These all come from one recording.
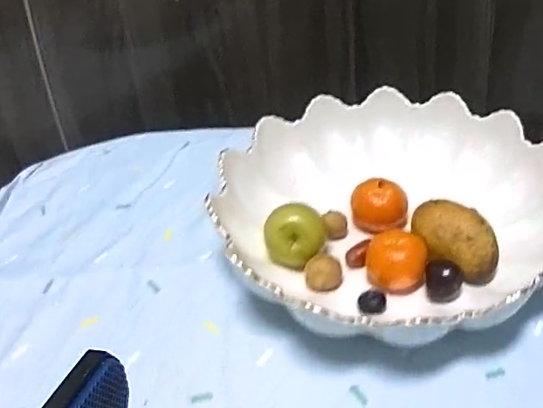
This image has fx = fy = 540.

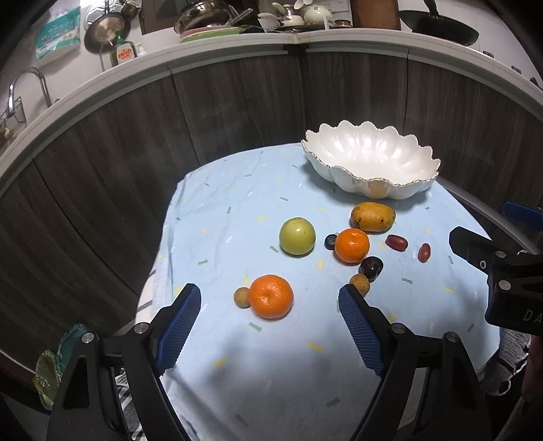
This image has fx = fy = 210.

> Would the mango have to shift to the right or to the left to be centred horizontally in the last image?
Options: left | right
left
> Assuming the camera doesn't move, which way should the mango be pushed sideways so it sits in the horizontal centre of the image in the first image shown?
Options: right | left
left
